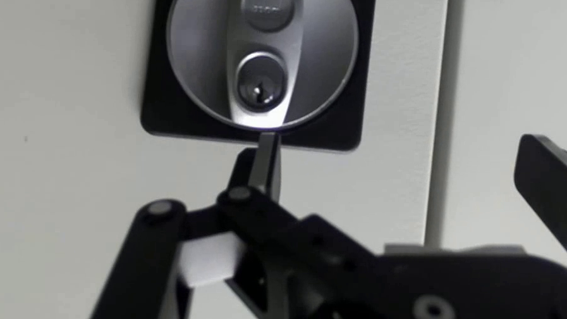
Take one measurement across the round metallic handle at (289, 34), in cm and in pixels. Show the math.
True span ~ 7.6 cm
Edges: (166, 42), (357, 31)
Span in the image = sqrt((357 - 166)**2 + (42 - 31)**2) = 191 px
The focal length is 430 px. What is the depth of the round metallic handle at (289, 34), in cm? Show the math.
Distance from the camera = focal length * true span / span in the image = 430 * 7.6 / 191 = 17.1 cm
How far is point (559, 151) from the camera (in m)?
0.14
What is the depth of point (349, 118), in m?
0.17
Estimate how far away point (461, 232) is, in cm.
18.4
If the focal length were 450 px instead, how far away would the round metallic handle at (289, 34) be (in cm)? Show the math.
Distance from the camera = focal length * true span / span in the image = 450 * 7.6 / 191 = 17.9 cm
